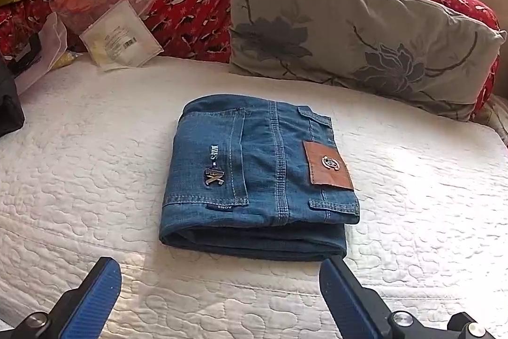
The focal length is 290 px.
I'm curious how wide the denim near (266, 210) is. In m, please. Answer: Approx. 0.201 metres
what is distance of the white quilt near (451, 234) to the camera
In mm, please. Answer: Approx. 300 millimetres
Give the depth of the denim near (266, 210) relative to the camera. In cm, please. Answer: Approx. 26.3 centimetres
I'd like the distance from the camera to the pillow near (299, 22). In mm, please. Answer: Approx. 487 millimetres
